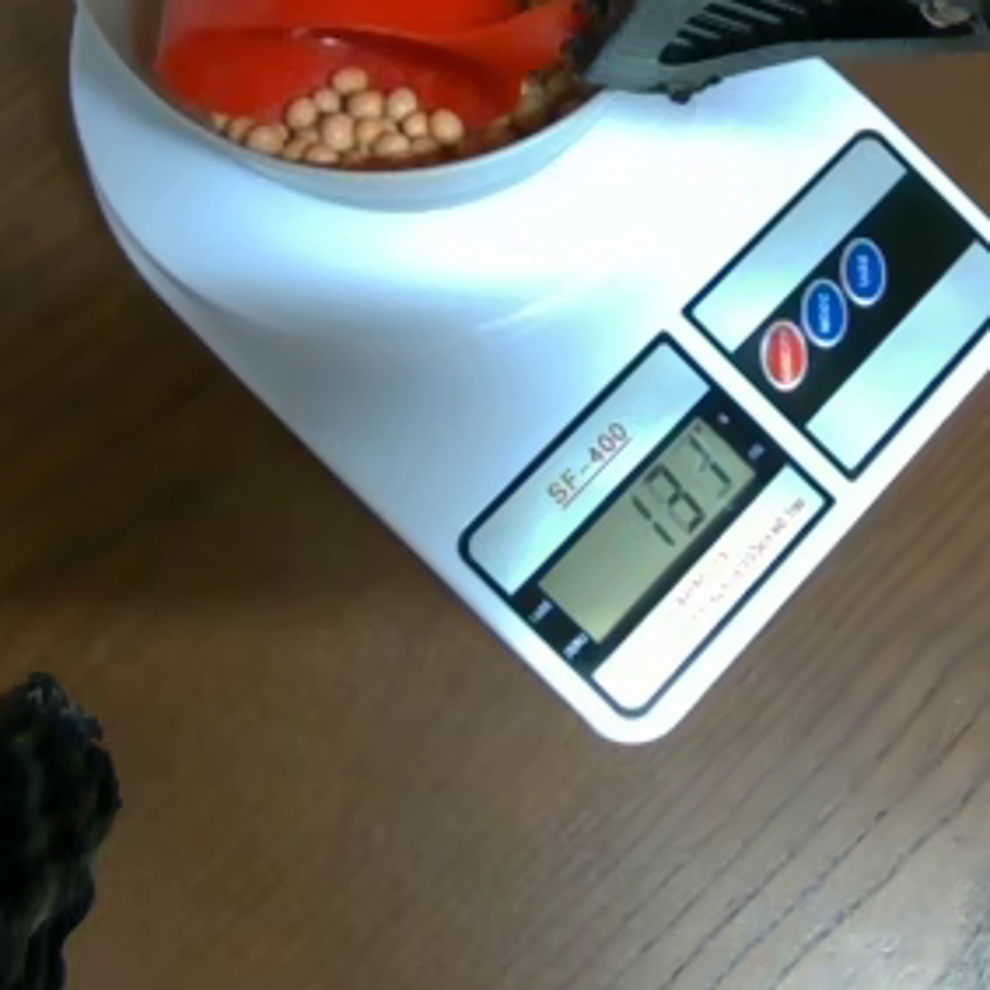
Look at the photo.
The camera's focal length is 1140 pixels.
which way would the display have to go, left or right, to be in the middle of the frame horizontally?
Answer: Left
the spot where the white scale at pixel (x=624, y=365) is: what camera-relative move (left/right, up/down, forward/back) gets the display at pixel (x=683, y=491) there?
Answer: Left: 1.3 cm, up: 2.8 cm, forward: 0.3 cm
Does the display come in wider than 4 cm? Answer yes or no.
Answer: No
